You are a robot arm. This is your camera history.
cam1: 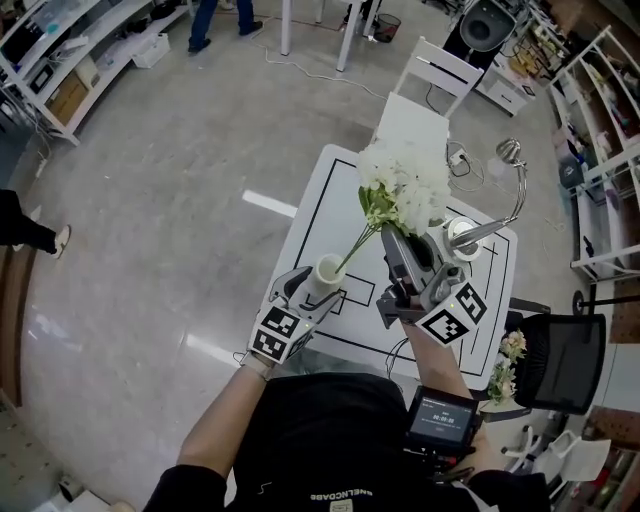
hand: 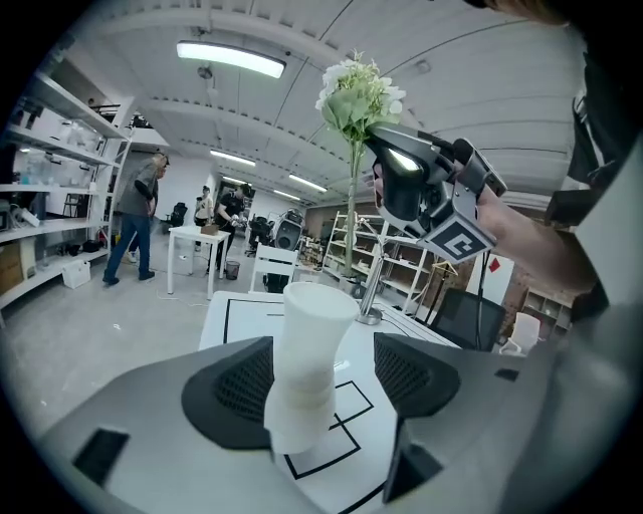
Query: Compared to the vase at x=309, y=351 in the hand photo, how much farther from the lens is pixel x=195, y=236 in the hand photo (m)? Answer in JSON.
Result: {"value_m": 1.21}
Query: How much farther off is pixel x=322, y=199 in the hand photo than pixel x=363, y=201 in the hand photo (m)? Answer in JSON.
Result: {"value_m": 1.08}
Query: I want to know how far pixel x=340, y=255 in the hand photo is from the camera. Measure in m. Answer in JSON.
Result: {"value_m": 4.76}
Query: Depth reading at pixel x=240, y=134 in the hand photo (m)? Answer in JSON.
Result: {"value_m": 2.62}
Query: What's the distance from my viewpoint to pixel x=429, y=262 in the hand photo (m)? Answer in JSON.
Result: {"value_m": 2.57}
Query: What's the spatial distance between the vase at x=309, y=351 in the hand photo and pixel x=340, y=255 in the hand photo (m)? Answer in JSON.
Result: {"value_m": 4.70}
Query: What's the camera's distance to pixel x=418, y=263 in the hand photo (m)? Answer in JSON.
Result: {"value_m": 2.77}
